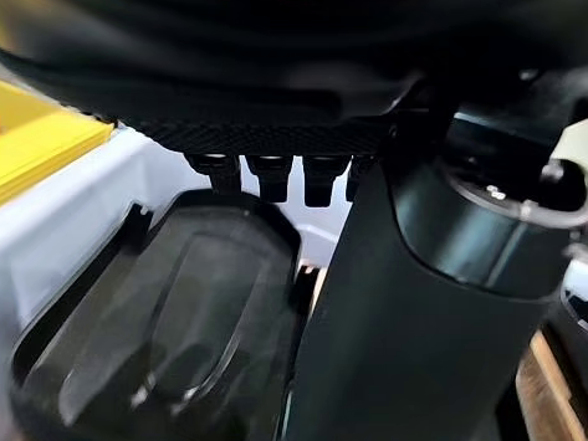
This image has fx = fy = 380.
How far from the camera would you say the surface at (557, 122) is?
6.1 cm
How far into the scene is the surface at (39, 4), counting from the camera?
5.3 cm
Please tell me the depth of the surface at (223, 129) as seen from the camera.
8.5 cm
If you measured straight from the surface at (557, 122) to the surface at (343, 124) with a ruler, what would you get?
3.6 cm
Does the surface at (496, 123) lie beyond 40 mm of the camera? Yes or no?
Yes
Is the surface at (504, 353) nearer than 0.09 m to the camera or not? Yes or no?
Yes
